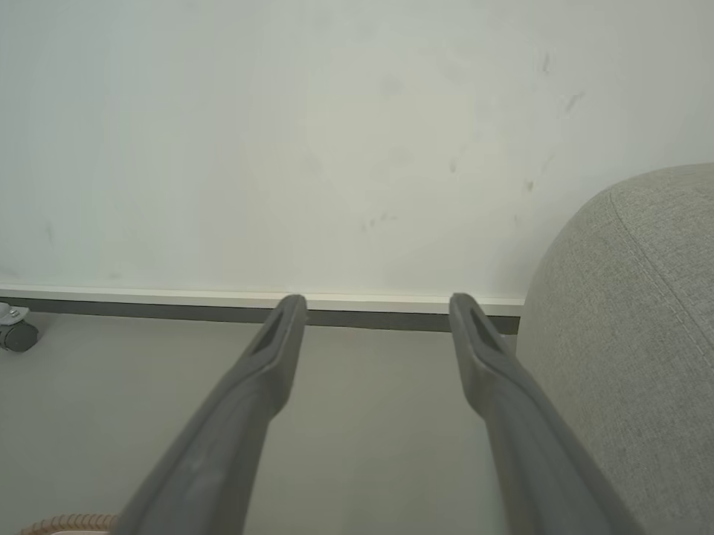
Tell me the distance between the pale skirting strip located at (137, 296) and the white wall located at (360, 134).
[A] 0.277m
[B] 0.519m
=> B
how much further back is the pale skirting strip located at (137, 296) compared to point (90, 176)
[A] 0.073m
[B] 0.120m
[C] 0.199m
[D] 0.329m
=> B
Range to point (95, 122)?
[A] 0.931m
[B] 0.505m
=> B
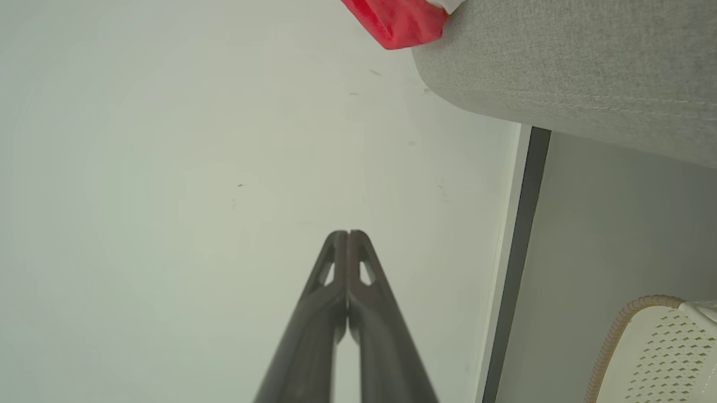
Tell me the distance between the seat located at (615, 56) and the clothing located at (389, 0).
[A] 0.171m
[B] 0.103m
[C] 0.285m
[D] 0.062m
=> A
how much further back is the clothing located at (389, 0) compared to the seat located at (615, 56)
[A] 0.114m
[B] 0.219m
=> A
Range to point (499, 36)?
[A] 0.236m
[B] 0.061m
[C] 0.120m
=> A
